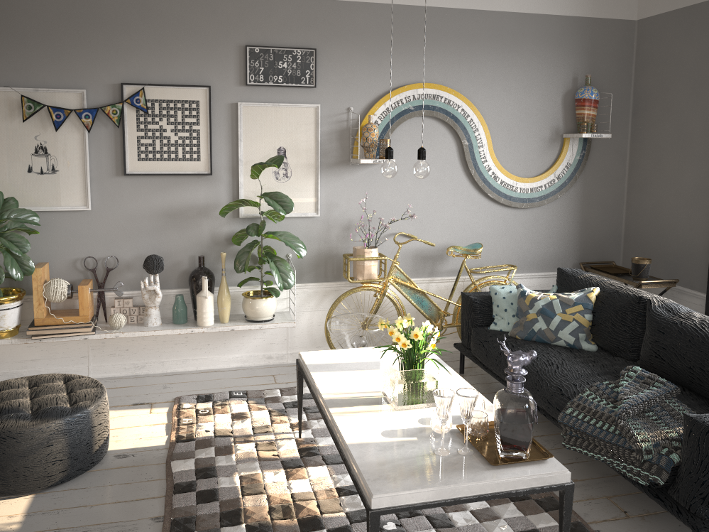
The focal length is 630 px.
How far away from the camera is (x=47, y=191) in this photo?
4.08 metres

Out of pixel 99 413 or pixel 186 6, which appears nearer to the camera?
pixel 99 413

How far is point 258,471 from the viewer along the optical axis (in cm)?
314

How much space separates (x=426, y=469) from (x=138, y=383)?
2699 mm

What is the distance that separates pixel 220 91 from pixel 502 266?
97.6 inches

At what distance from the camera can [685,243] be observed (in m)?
4.59

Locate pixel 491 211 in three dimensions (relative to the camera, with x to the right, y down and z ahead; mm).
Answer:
(1076, -431, 4920)

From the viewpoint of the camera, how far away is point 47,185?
407 centimetres

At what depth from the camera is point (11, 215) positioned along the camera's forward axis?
12.4ft

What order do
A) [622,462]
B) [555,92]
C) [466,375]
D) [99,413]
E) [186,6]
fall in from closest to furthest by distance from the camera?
1. [622,462]
2. [99,413]
3. [186,6]
4. [466,375]
5. [555,92]

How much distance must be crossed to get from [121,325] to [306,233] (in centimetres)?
141

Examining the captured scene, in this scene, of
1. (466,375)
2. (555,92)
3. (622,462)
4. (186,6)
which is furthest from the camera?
(555,92)

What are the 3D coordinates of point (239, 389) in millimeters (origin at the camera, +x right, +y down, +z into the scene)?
(-759, 812, 4208)

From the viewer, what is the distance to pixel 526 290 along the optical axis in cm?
406

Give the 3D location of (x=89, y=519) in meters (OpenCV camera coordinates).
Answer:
(-1.14, 1.09, 2.77)

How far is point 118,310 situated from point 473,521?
270cm

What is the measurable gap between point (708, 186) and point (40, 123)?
4.52 metres

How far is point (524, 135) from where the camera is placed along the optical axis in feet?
16.0

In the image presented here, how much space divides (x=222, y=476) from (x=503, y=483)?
4.94 ft

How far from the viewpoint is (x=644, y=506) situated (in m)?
2.92

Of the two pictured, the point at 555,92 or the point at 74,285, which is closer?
the point at 74,285

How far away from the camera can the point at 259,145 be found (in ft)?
14.3
